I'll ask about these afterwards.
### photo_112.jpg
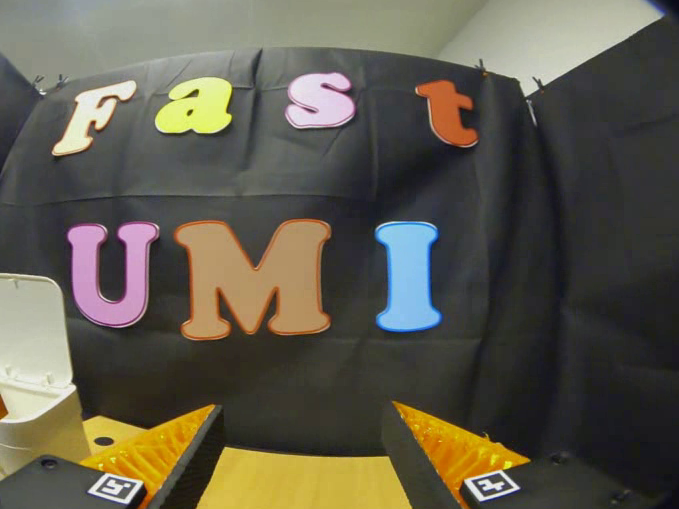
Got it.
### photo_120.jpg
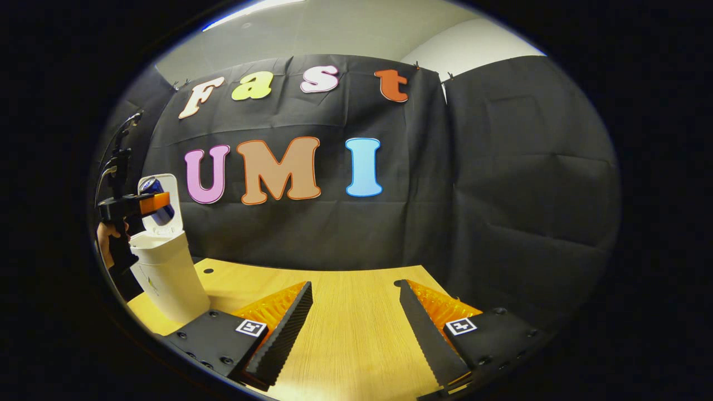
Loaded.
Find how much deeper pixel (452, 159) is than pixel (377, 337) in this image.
45.9 centimeters behind.
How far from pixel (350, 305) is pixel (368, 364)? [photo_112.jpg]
They're about 16.4 centimeters apart.
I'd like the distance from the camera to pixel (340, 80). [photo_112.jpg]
Approximately 89.5 centimeters.
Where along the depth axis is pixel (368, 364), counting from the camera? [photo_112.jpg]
Depth: 72.7 centimeters.
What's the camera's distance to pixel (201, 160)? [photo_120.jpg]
64.2 centimeters from the camera.
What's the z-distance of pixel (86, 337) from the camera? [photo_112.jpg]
Looks like 66.9 centimeters.
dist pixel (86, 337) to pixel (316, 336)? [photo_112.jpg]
roughly 63.4 centimeters
